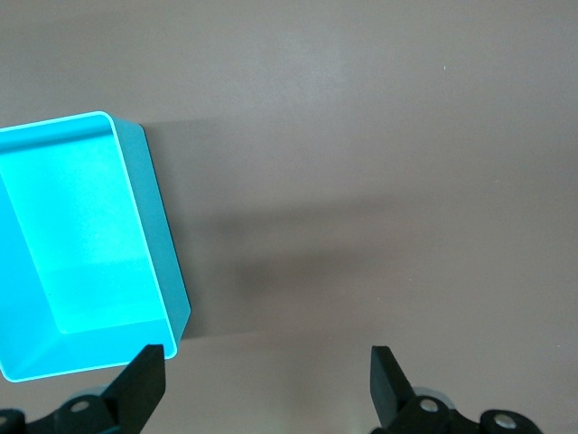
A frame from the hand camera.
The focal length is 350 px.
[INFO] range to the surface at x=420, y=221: 52.3 centimeters.
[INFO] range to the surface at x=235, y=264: 53.8 centimeters.
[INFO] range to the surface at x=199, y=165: 50.0 centimeters.
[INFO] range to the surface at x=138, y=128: 46.8 centimeters.
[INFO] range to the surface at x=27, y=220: 51.7 centimeters.
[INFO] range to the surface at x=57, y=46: 46.2 centimeters.
